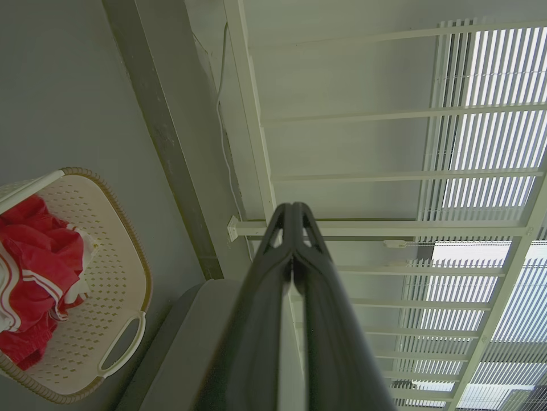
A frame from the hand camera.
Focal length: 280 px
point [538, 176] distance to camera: 75 centimeters.
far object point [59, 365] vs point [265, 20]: Point [265, 20].
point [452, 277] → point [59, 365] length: 121 centimeters.
